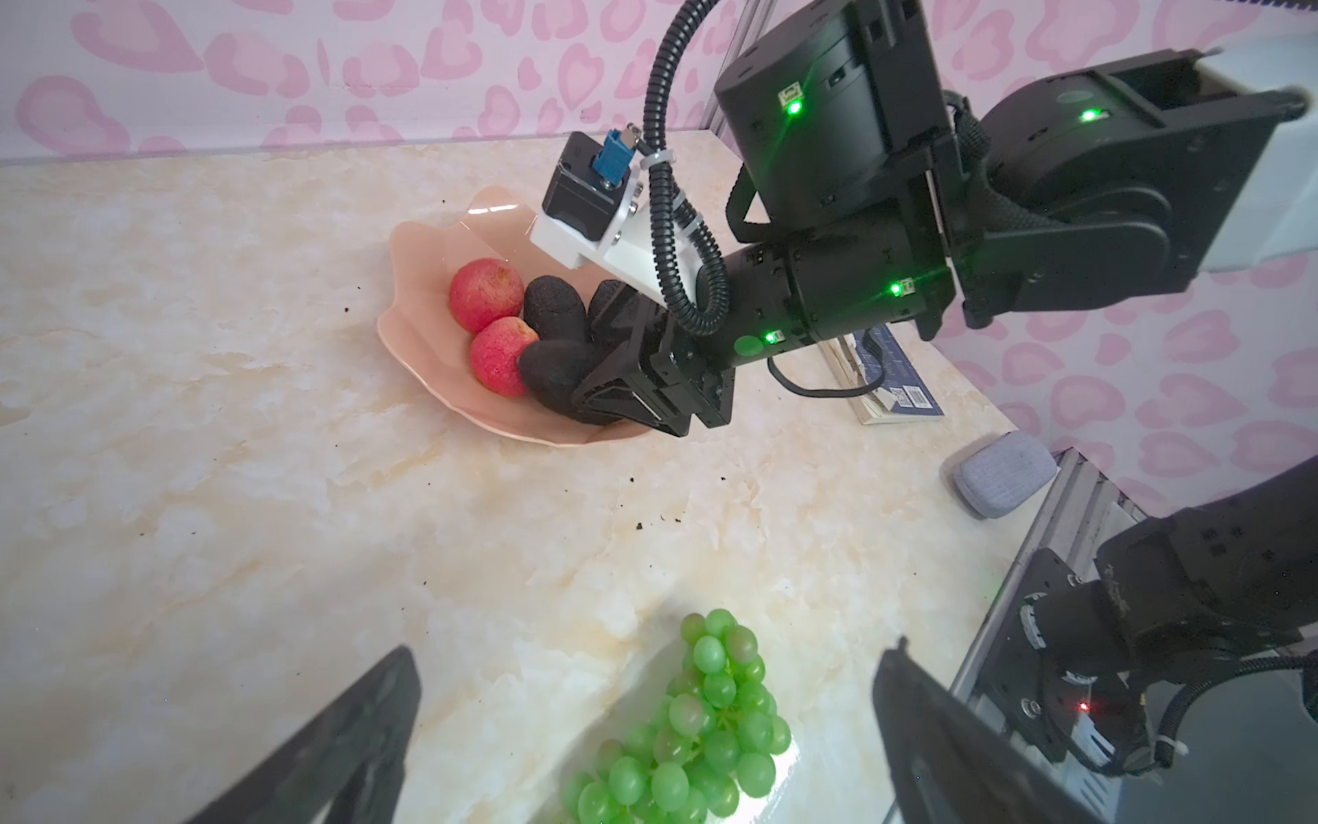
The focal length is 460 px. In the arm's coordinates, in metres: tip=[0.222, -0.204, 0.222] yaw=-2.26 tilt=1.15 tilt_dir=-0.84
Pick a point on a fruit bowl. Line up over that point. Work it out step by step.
Fruit bowl: at (423, 336)
Spot straight below the gripper: (517, 754)
Gap right in the picture ≈ -0.108 m
Gap up in the picture ≈ 0.230 m
Picture right, in the arm's axes = (cos(yaw), sin(yaw)) = (cos(-2.26), sin(-2.26)) = (-0.636, -0.772)
Picture up, in the arm's axes = (-sin(yaw), cos(yaw)) = (0.772, -0.636)
Move = gap right · picture right + gap up · picture up = -0.108 · (-0.636, -0.772) + 0.230 · (0.772, -0.636) = (0.246, -0.063) m
New position = tip + move = (0.222, -0.204) + (0.246, -0.063) = (0.468, -0.267) m
Distance to move = √(0.246² + (-0.063)²) = 0.254 m
Lined up before moving (within 0.02 m)? 0.254 ≥ 0.02, so no
